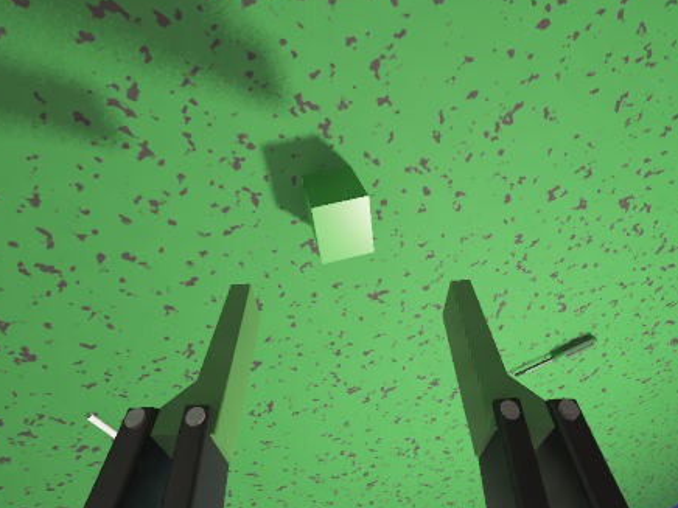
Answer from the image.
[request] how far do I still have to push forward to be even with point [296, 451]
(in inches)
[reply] 1.5 inches
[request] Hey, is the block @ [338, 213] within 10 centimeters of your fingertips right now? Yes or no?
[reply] Yes
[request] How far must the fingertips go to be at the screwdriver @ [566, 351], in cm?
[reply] 31.3 centimeters
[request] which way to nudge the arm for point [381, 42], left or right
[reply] Right
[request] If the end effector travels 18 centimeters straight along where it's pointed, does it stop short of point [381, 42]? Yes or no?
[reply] No
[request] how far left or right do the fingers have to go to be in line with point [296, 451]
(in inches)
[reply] Left by 2.0 inches
